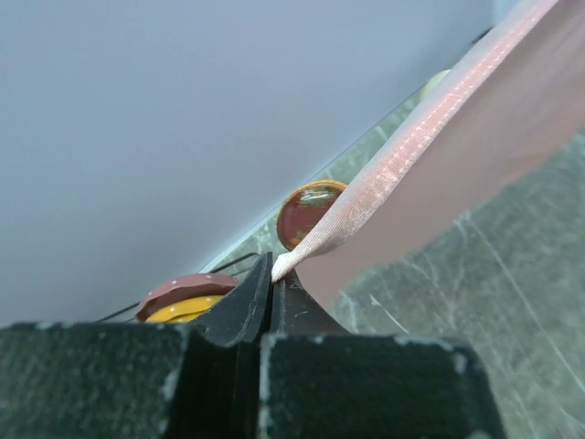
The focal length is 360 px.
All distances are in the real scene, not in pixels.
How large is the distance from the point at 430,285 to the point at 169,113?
1.621ft

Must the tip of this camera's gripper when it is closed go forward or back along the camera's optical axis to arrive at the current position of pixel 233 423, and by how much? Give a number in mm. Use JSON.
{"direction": "back", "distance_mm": 87}

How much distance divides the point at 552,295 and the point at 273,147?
51.2 centimetres

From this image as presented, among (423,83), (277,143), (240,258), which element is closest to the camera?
(277,143)

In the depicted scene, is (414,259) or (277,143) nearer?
(414,259)

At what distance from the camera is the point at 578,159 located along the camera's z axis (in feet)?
2.006

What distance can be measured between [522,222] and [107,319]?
77.1cm

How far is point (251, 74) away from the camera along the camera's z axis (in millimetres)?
557

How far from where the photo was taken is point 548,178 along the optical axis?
2.009ft

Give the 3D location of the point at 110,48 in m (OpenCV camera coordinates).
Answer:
(-0.219, -0.210, 0.428)

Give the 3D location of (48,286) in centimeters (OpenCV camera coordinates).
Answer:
(-39.3, 10.5, 57.4)

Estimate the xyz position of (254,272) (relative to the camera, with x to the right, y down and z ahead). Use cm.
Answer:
(-1.2, 1.7, 12.0)

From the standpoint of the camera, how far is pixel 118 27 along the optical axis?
1.383 ft

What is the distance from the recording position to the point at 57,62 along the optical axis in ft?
1.336

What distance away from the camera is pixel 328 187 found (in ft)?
2.405

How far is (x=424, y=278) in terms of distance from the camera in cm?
60.5

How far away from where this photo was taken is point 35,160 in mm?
453

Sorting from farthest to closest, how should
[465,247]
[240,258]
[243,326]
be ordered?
[240,258] → [465,247] → [243,326]

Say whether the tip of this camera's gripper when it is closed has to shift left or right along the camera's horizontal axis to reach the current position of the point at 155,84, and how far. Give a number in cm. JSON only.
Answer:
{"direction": "left", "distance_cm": 17.8}

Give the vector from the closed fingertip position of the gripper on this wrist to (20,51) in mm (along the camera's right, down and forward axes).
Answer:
(-287, -202, 234)

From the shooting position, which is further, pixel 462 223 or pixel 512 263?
pixel 462 223

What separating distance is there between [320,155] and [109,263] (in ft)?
1.500

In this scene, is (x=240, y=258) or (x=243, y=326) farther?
(x=240, y=258)

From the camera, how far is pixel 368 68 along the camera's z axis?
691 millimetres

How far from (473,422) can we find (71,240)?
63.0 centimetres

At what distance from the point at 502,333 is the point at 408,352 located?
1.969 ft

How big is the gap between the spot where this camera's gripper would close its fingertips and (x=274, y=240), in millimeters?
599
